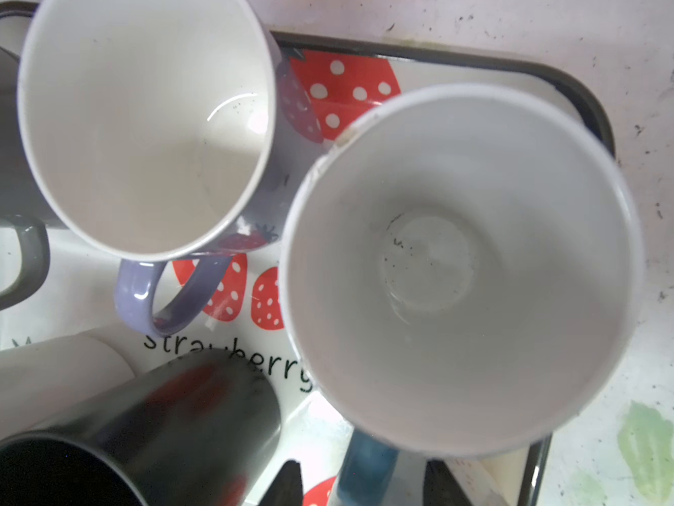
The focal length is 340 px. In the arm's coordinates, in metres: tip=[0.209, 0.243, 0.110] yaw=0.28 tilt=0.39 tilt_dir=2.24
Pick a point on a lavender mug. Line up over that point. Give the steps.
Lavender mug: at (142, 103)
Spot straight below the gripper: (363, 458)
Offset right in the picture ≈ -0.100 m
Offset up in the picture ≈ 0.117 m
Picture right, in the arm's axes = (cos(yaw), sin(yaw)) = (cos(0.28), sin(0.28)) = (0.961, 0.276)
Picture up, in the arm's axes = (-sin(yaw), cos(yaw)) = (-0.276, 0.961)
Move = offset right × picture right + offset up × picture up = -0.100 × (0.961, 0.276) + 0.117 × (-0.276, 0.961) = (-0.128, 0.085) m
Goal = tip + move = (0.209, 0.243) + (-0.128, 0.085) = (0.081, 0.328) m
Distance to move = √((-0.128)² + 0.085²) = 0.154 m
Lined up already (within 0.02 m)? 0.154 ≥ 0.02, so no
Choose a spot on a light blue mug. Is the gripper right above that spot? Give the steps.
Light blue mug: at (460, 272)
Spot straight below the gripper: (363, 458)
Offset right in the picture ≈ 0.038 m
Offset up in the picture ≈ 0.047 m
Picture right, in the arm's axes = (cos(yaw), sin(yaw)) = (cos(0.28), sin(0.28)) = (0.961, 0.276)
Picture up, in the arm's axes = (-sin(yaw), cos(yaw)) = (-0.276, 0.961)
Move = offset right × picture right + offset up × picture up = 0.038 × (0.961, 0.276) + 0.047 × (-0.276, 0.961) = (0.024, 0.056) m
Goal = tip + move = (0.209, 0.243) + (0.024, 0.056) = (0.233, 0.299) m
Distance to move = √(0.024² + 0.056²) = 0.061 m
Lined up (within 0.02 m)? 0.061 ≥ 0.02, so no
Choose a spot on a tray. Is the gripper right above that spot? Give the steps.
Tray: at (465, 63)
Spot straight below the gripper: (363, 458)
Offset right in the picture ≈ 0.038 m
Offset up in the picture ≈ 0.138 m
Picture right, in the arm's axes = (cos(yaw), sin(yaw)) = (cos(0.28), sin(0.28)) = (0.961, 0.276)
Picture up, in the arm's axes = (-sin(yaw), cos(yaw)) = (-0.276, 0.961)
Move = offset right × picture right + offset up × picture up = 0.038 × (0.961, 0.276) + 0.138 × (-0.276, 0.961) = (-0.002, 0.143) m
Goal = tip + move = (0.209, 0.243) + (-0.002, 0.143) = (0.207, 0.386) m
Distance to move = √((-0.002)² + 0.143²) = 0.143 m
Lined up (within 0.02 m)? 0.143 ≥ 0.02, so no
